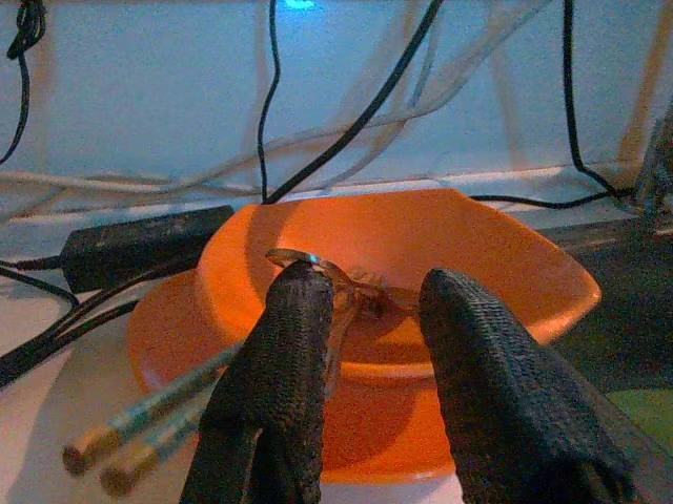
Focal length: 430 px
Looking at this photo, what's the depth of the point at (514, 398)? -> Roughly 6.0 cm.
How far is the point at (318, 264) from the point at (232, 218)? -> Roughly 17.0 cm.
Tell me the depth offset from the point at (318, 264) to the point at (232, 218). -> Roughly 15.7 cm.
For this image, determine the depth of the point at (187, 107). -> Roughly 33.3 cm.
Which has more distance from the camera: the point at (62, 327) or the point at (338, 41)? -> The point at (338, 41).
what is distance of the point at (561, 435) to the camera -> Roughly 5.5 cm.
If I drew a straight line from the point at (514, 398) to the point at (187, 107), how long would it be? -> Roughly 33.8 cm.
